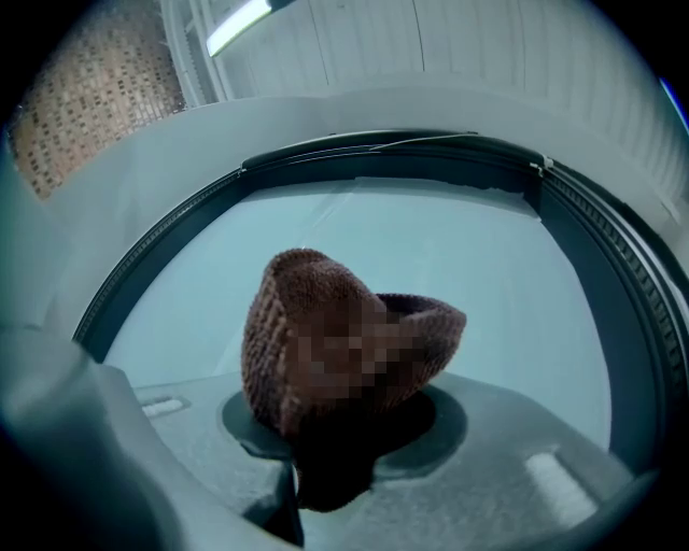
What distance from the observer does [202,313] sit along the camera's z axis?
0.550ft

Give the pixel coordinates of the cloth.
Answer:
[345, 349]

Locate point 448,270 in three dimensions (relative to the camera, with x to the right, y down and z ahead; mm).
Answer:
(107, -6, 154)

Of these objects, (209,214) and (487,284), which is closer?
(487,284)

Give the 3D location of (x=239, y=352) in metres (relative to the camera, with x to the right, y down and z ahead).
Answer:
(-0.101, 0.072, 0.130)

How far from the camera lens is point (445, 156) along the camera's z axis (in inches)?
10.03

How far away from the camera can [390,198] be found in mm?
277

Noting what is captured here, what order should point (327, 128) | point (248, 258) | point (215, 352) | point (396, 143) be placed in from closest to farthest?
1. point (215, 352)
2. point (248, 258)
3. point (396, 143)
4. point (327, 128)

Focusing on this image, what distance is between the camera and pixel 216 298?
181 millimetres

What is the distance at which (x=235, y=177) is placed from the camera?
0.434 meters

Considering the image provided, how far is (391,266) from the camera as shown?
0.560 feet

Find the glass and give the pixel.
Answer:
(538,291)

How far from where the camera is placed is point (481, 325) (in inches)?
4.36

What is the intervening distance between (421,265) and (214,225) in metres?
0.509

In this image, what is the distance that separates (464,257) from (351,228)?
15.2 cm

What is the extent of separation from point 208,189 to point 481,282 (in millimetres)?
663

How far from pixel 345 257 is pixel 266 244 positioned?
0.454ft

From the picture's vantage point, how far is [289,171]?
41.0 cm

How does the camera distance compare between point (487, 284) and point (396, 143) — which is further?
point (396, 143)
